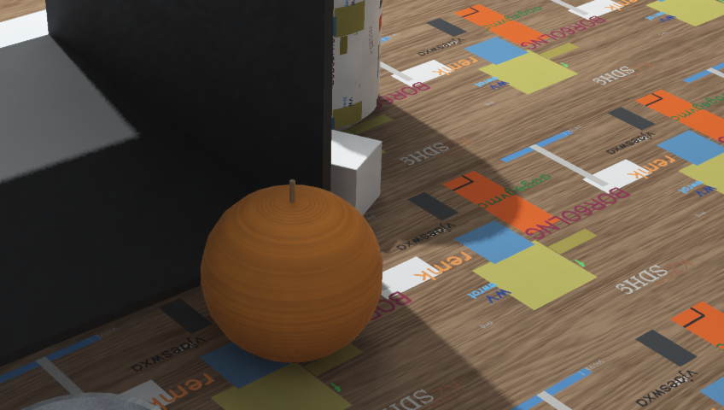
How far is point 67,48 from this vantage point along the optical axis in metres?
0.928

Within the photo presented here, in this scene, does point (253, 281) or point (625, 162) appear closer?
point (253, 281)

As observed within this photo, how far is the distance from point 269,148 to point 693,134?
0.831ft

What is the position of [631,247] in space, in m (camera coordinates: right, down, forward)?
(0.135, 0.021, 0.765)

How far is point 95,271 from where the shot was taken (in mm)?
724

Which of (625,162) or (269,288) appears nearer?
(269,288)

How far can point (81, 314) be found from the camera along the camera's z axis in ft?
2.276

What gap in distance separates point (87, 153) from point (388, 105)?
7.07 inches

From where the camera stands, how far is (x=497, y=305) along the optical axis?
0.719 metres

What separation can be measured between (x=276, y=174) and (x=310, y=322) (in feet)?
0.519

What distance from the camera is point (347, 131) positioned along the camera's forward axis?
0.860 m

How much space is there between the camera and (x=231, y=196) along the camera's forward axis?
78.5cm

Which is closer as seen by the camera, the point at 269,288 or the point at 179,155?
the point at 269,288

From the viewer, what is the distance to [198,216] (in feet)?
2.519

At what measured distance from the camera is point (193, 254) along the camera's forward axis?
0.739m

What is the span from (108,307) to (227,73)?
0.499 feet

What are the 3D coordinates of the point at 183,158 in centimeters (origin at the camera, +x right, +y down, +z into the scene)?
(-9.6, -2.5, 81.7)

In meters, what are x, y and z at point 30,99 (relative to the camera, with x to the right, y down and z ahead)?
(-0.190, -0.060, 0.870)

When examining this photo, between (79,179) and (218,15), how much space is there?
114 mm

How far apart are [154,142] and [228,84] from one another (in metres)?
0.067

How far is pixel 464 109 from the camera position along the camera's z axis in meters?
0.886
